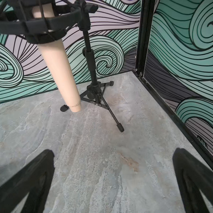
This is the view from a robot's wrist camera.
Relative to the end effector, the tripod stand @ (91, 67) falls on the left.
